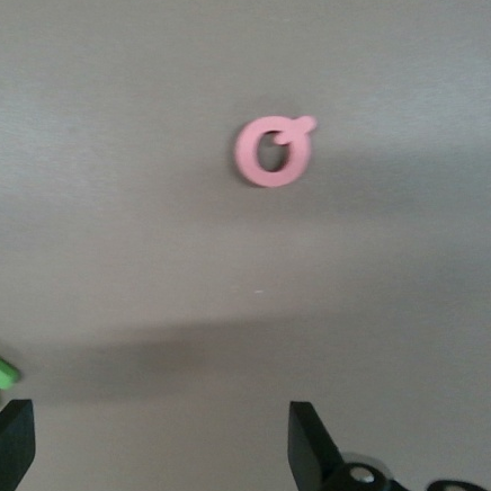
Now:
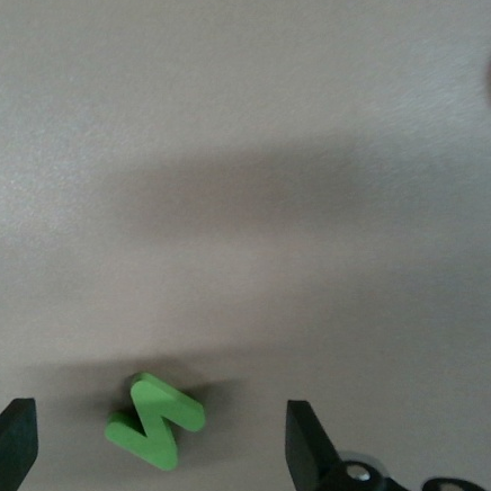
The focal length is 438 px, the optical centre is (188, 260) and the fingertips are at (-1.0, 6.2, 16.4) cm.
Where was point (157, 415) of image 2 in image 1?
out of view
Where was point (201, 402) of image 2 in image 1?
[15, 368]
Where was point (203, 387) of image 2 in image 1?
[17, 357]
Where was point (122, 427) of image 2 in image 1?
out of view
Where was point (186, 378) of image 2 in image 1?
[5, 350]
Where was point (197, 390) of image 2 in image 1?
[13, 359]
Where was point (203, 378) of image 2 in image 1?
[17, 351]
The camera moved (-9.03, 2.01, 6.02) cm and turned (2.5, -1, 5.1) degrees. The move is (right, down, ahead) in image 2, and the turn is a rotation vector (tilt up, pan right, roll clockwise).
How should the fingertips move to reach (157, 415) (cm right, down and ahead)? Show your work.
Same point in image 1: out of view, so can't triangulate
Depth ≈ 17.0 cm
Right of the camera = (x − centre x) × depth / focal length = (157 − 188) × 17.0 / 438 = -1.2 cm
Down from the camera = (y − centre y) × depth / focal length = (415 − 260) × 17.0 / 438 = 6.0 cm
From the fingertips = (right, down, depth) − fingertips = (-1.2, 6.0, 17.0) − (-1.0, 6.2, 16.4) = (-0.2, -0.2, 0.6) cm
Is that point where the fingertips would close? maybe
